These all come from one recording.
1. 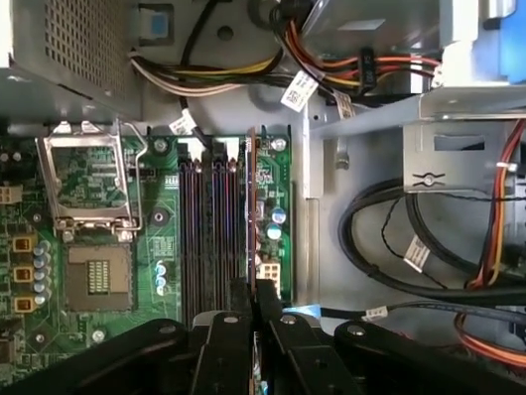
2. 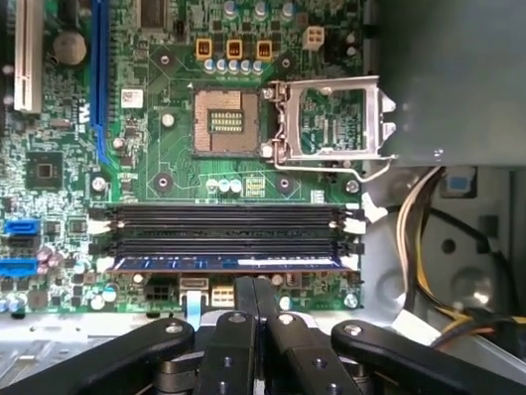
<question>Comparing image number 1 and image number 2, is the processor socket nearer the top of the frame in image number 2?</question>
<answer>Yes</answer>
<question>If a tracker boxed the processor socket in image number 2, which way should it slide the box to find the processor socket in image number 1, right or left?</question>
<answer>Left</answer>
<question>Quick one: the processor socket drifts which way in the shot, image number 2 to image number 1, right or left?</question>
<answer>Left</answer>
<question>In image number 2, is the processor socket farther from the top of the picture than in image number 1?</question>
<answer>No</answer>
